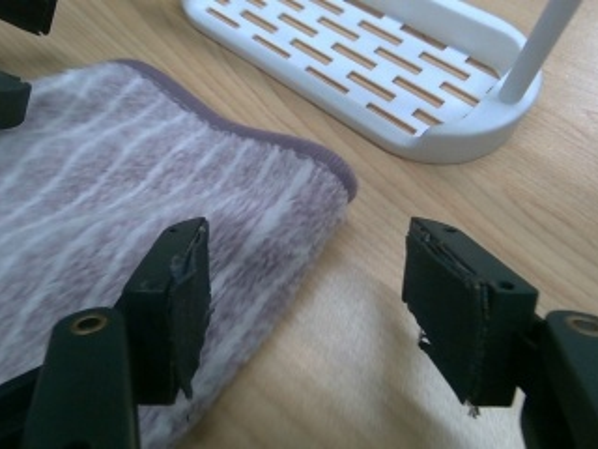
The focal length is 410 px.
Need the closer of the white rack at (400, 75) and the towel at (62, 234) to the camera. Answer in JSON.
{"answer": "towel"}

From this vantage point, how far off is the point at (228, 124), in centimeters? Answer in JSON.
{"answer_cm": 16.0}

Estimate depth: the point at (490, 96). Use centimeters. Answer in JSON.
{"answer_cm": 14.3}

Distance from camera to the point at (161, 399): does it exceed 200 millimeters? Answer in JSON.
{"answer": false}

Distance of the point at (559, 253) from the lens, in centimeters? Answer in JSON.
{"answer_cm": 13.4}

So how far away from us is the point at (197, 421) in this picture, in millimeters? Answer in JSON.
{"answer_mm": 116}

